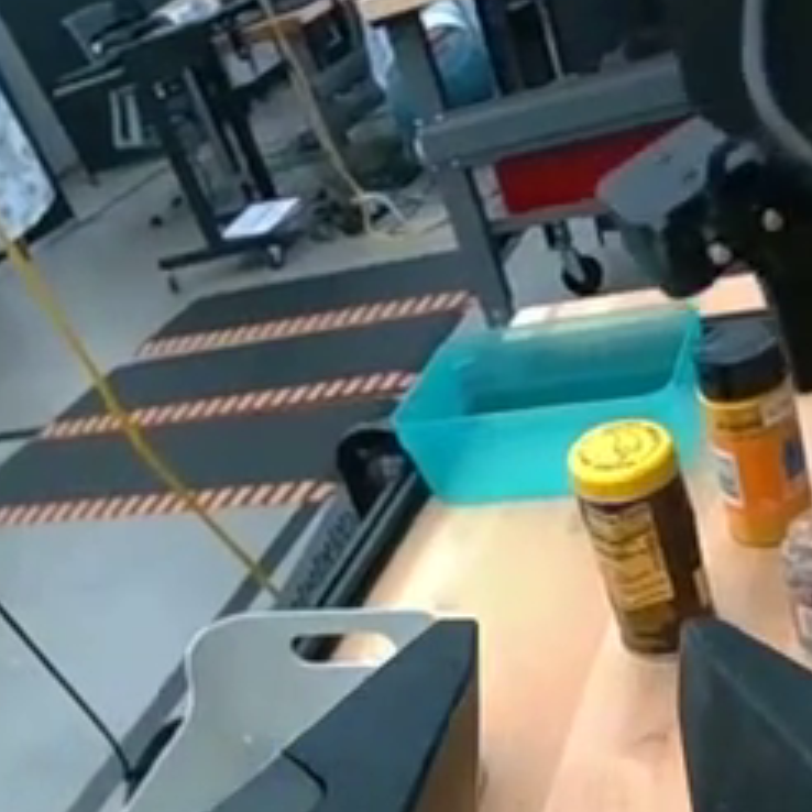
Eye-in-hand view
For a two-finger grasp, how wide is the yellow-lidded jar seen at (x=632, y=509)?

approx. 46 millimeters

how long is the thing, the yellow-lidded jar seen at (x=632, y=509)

approx. 114 millimeters

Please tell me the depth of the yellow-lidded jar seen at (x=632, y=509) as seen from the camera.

approx. 475 millimeters

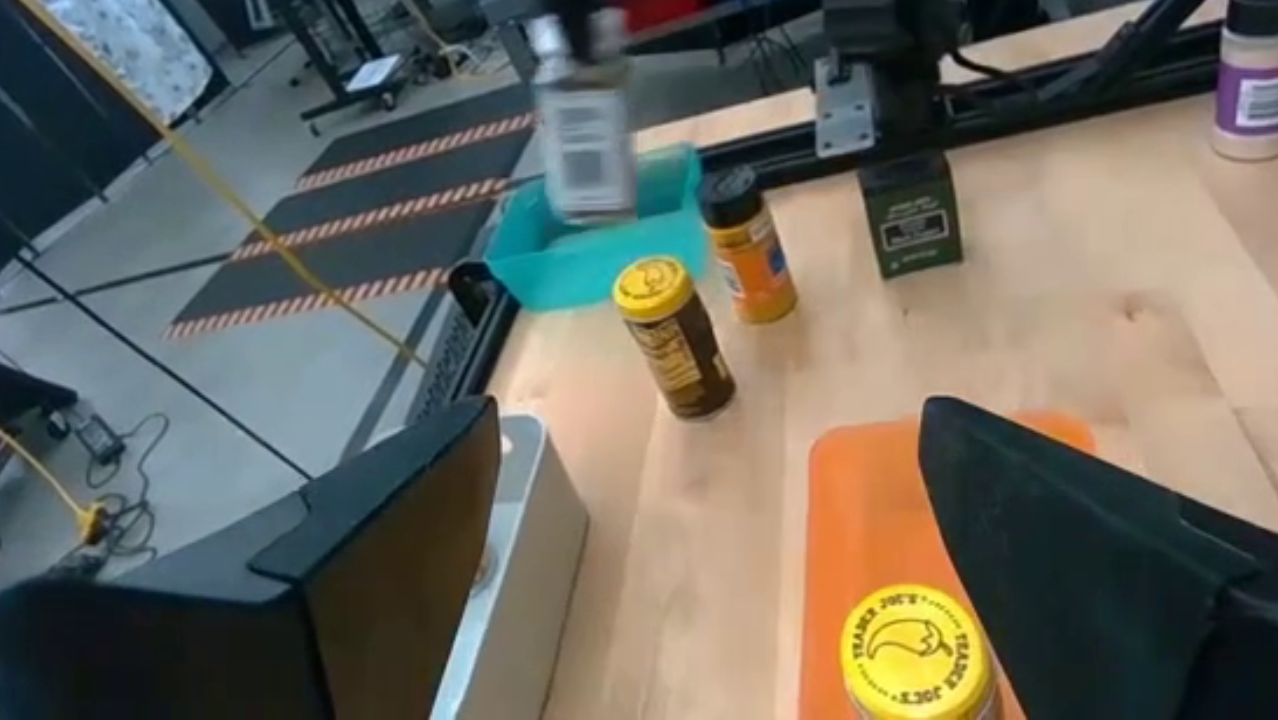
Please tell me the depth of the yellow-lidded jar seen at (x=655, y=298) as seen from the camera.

approx. 456 millimeters

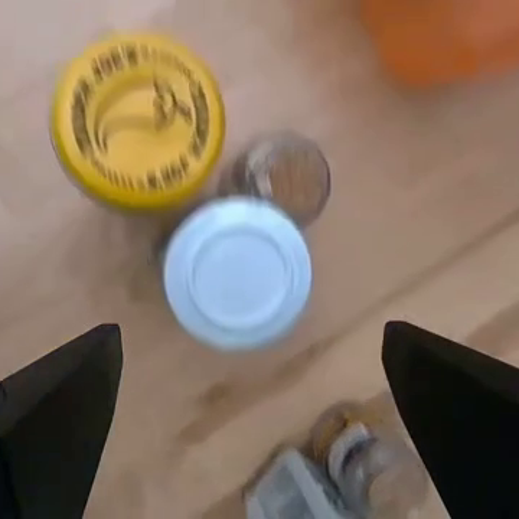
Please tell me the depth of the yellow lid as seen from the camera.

approx. 126 millimeters

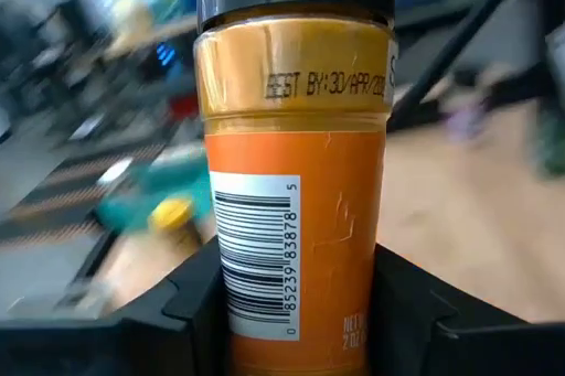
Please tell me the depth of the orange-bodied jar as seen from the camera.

approx. 62 millimeters

